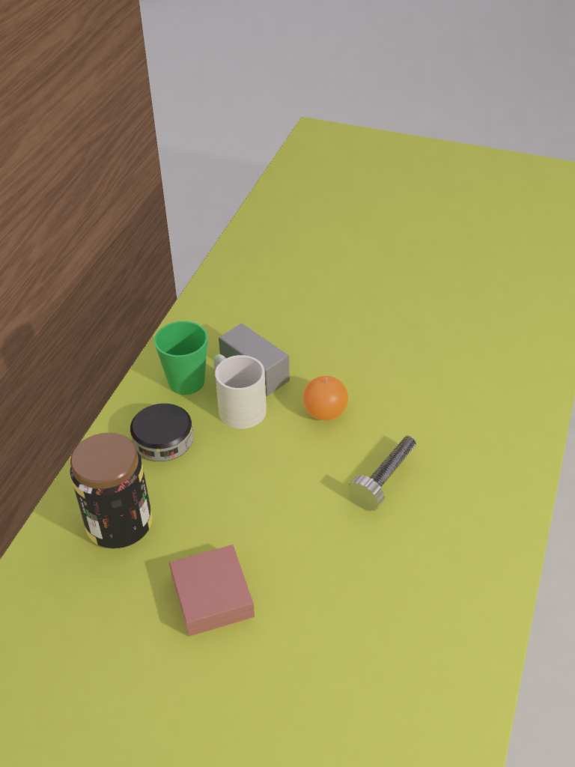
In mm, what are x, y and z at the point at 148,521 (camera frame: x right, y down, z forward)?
(-177, 176, 1179)

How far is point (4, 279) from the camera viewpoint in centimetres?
166.8

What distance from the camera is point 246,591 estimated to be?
109.1 cm

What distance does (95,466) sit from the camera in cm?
109.6

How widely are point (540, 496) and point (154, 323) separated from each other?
1.350 metres

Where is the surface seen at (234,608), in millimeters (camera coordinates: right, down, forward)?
(-61, 261, 1075)

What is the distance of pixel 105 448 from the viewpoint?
1116 mm

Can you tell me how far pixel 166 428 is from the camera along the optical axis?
1.272 metres

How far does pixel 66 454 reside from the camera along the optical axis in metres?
2.054

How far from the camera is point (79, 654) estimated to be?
1071 mm

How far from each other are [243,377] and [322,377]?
11.7 cm

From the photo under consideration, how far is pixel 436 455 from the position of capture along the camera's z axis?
50.27 inches

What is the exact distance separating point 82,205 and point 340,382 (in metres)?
0.829

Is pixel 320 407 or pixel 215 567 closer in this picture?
pixel 215 567

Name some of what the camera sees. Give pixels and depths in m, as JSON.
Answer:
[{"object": "box", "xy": [211, 590], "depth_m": 1.092}, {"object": "cup", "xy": [183, 367], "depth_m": 1.316}]

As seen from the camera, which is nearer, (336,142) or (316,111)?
(336,142)

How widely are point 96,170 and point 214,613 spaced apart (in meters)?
1.123
